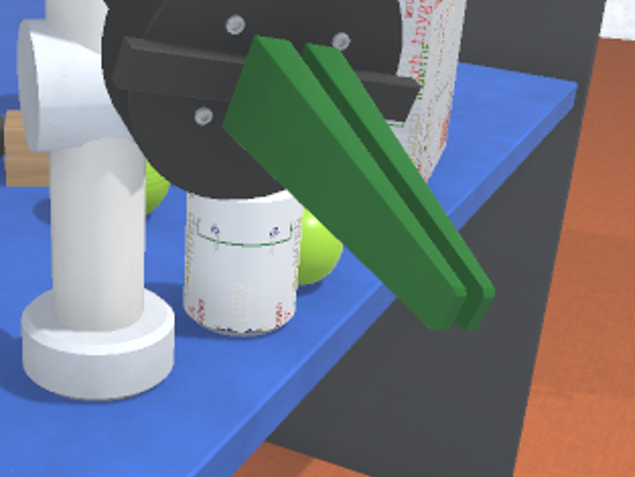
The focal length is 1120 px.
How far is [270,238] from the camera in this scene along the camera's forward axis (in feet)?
2.125

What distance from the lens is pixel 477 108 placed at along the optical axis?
1158mm

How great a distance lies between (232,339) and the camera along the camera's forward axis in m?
0.670

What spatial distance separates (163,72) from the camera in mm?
290

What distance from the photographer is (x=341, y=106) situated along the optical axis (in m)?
0.290

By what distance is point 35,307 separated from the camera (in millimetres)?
613

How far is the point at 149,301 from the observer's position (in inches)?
24.85

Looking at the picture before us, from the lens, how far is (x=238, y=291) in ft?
2.153

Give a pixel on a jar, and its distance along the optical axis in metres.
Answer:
[242,262], 0.649 metres
